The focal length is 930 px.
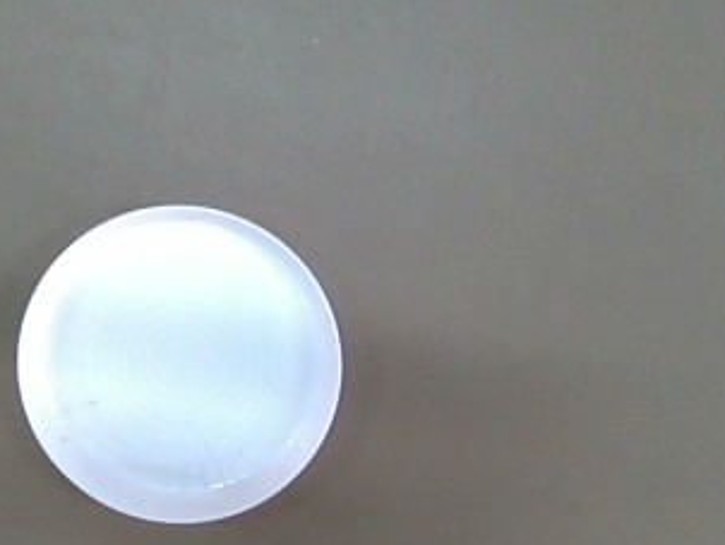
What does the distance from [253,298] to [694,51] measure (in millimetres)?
280

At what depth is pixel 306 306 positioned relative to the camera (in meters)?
0.533

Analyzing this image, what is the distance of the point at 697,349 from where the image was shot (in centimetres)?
57.4

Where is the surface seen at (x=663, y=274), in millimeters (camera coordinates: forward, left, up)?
(567, -171, -3)

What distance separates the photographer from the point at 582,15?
0.547m

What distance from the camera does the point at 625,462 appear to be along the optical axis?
576 millimetres

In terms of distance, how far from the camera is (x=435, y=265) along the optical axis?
0.550 metres

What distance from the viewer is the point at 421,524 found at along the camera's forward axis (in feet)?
1.853

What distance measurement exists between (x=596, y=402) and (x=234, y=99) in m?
0.276

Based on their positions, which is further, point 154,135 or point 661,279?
point 661,279

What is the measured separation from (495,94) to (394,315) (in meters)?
0.135

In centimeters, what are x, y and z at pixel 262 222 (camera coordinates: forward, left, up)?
(53.5, 5.8, 2.8)

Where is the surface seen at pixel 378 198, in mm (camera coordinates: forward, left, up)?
(542, -7, 41)

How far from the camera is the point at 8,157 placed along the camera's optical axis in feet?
1.683

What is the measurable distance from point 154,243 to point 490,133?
0.199 metres

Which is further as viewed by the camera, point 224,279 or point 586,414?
point 586,414

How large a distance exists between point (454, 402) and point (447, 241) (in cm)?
9.5

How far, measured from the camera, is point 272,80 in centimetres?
52.8

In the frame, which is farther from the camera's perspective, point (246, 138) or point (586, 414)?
point (586, 414)

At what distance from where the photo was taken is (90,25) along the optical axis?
51.2cm

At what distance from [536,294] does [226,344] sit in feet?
0.596
